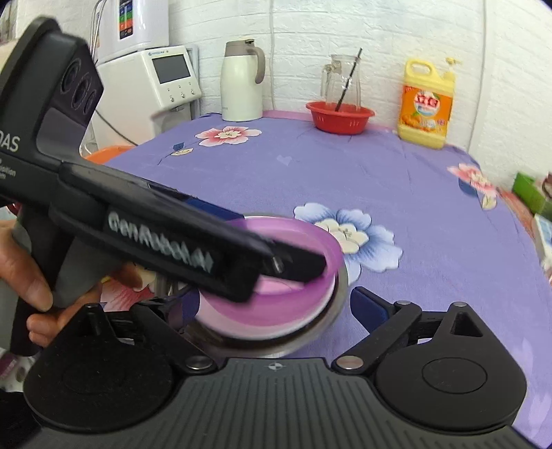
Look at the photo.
**If I'm looking through this camera, how far away is the surface at (491,295)?**
19.8 centimeters

**How far apart are the surface at (124,43) and the surface at (287,50) in real space, point to point?**
55.5 centimeters

**Report the point-to-point distance between the surface at (466,145) and the surface at (414,149).**
27.2 centimeters

